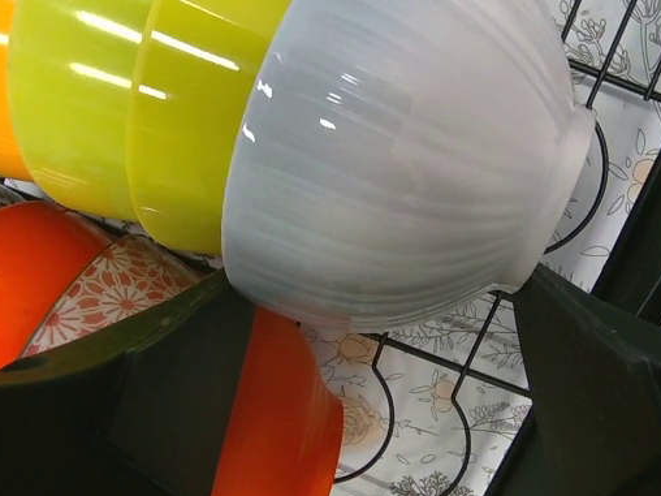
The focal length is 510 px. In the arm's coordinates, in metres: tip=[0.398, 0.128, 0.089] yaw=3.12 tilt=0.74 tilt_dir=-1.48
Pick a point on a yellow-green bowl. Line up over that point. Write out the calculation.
Yellow-green bowl: pixel (193, 81)
Going straight down, the gripper lands at: (383, 269)
Gap right in the picture: about -0.033 m
Gap up in the picture: about 0.050 m
Picture right, in the arm's axes = (cos(yaw), sin(yaw)) = (cos(3.12), sin(3.12)) = (-1.000, 0.022)
Picture up, in the arm's axes = (-sin(yaw), cos(yaw)) = (-0.022, -1.000)
Move = gap right * picture right + gap up * picture up = -0.033 * (-1.000, 0.022) + 0.050 * (-0.022, -1.000) = (0.032, -0.051) m
Target = tip + move = (0.398, 0.128) + (0.032, -0.051) = (0.430, 0.077) m
Length of the move = sqrt(0.032^2 + (-0.051)^2) = 0.060 m
Already lined up (within 0.02 m)? 0.060 >= 0.02, so no
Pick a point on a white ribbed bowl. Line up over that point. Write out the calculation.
White ribbed bowl: pixel (401, 146)
Going straight down, the gripper lands at: (383, 269)
Gap right in the picture: about 0.009 m
Gap up in the picture: about 0.037 m
Picture right, in the arm's axes = (cos(yaw), sin(yaw)) = (cos(3.12), sin(3.12)) = (-1.000, 0.022)
Picture up, in the arm's axes = (-sin(yaw), cos(yaw)) = (-0.022, -1.000)
Move = gap right * picture right + gap up * picture up = 0.009 * (-1.000, 0.022) + 0.037 * (-0.022, -1.000) = (-0.010, -0.037) m
Target = tip + move = (0.398, 0.128) + (-0.010, -0.037) = (0.388, 0.091) m
Length of the move = sqrt((-0.010)^2 + (-0.037)^2) = 0.038 m
Already lined up (within 0.02 m)? 0.038 >= 0.02, so no
